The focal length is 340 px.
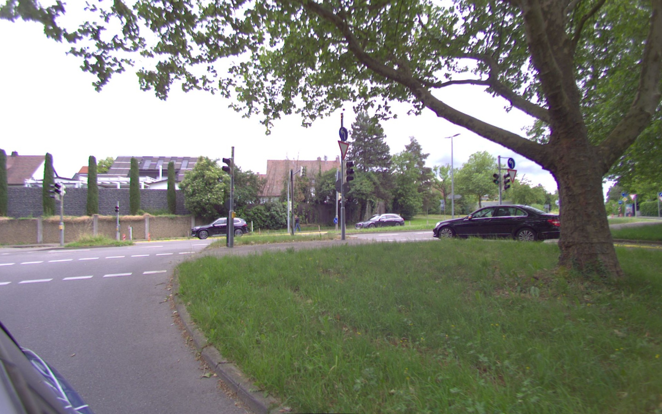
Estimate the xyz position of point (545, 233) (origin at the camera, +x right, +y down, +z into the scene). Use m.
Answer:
(7.22, 0.87, 11.31)

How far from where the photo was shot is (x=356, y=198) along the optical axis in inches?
1547

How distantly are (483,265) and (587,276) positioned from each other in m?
1.50

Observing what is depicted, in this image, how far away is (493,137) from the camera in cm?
614

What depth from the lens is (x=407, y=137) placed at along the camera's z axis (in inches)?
2580

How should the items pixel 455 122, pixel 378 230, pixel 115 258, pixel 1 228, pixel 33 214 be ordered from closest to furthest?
pixel 455 122 → pixel 115 258 → pixel 378 230 → pixel 1 228 → pixel 33 214

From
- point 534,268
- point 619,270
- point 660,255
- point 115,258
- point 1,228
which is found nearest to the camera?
point 619,270

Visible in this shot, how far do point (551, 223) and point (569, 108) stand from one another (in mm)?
6981

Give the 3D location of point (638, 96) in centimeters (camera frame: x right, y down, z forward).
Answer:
(516, -176, 568)

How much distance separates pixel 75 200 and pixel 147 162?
28.7 m

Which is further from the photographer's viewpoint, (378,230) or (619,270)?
(378,230)

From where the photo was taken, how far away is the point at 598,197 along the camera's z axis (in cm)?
525

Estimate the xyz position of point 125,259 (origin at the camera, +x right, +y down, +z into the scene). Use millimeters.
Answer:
(-6053, 1572, 10381)

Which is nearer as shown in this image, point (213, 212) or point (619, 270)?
point (619, 270)

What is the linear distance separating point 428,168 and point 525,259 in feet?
191

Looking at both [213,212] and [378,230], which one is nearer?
[378,230]

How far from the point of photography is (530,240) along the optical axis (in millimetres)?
9670

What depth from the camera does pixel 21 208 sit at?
3163 cm

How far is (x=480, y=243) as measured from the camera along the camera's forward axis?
395 inches

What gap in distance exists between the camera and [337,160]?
217ft

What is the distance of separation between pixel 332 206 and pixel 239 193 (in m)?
13.3

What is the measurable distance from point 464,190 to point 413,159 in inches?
552

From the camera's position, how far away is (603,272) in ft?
16.6
